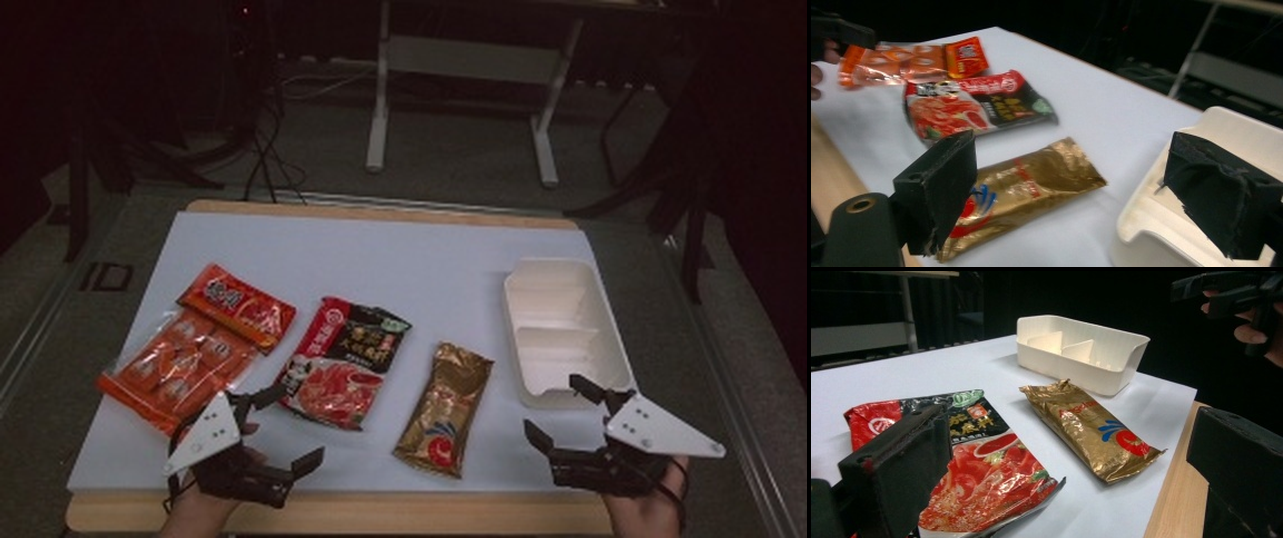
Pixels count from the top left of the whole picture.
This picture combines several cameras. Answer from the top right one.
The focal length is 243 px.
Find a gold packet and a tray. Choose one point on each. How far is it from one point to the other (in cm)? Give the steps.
Gold packet: at (1023, 188), depth ≈ 25.6 cm
Tray: at (1166, 222), depth ≈ 27.1 cm
Gap across the image ≈ 16.6 cm
Depth gap = 27.1 − 25.6 = 1.5 cm
Straight-line distance = √(gap across the image² + depth gap²) = √(16.6² + 1.5²) = 16.7 cm
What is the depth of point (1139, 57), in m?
2.238
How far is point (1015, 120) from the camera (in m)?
0.353
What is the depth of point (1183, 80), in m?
1.665
